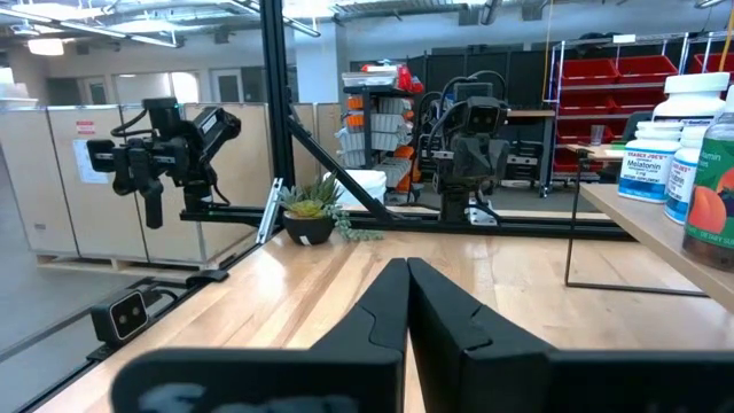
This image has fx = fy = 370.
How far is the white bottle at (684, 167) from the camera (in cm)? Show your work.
Actual size ≈ 8.2 cm
Endpoints: (672, 219), (694, 127)
Apparent size = √((694 - 672)² + (219 - 127)²) = 95 px
Distance = focal length × actual size / apparent size = 370 × 8.2 / 95 = 31.9 cm
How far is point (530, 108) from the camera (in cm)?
406.8
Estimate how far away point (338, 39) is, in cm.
494.3
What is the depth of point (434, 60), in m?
4.205
